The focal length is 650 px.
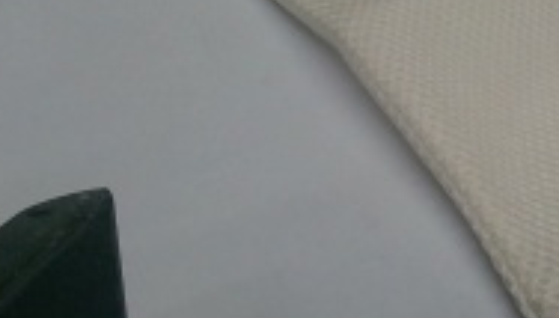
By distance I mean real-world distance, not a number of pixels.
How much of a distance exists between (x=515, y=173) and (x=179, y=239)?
0.105m

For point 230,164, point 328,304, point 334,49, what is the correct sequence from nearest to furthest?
point 328,304
point 230,164
point 334,49

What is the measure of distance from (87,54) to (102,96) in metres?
0.025

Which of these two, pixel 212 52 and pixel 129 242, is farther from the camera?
pixel 212 52

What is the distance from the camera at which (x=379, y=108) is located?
223mm

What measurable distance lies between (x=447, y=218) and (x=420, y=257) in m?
0.017

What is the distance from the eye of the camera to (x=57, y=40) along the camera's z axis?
255 mm

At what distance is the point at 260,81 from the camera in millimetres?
235

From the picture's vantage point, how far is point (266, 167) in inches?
8.14

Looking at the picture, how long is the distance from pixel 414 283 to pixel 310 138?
0.208ft

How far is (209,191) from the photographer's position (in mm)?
201

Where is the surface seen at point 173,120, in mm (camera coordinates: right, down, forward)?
(-35, -13, 223)

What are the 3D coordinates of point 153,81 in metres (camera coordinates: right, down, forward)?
(-0.044, -0.027, 0.237)

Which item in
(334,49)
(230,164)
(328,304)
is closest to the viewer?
(328,304)

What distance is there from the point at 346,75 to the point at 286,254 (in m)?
0.080

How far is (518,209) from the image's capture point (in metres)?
0.188

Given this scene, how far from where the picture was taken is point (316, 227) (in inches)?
7.49

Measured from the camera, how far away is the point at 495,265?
0.584 ft

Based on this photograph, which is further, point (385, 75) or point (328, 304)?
point (385, 75)

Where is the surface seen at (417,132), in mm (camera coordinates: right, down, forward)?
(45, -9, 208)

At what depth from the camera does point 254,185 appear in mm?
202

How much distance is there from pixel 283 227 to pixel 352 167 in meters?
0.032
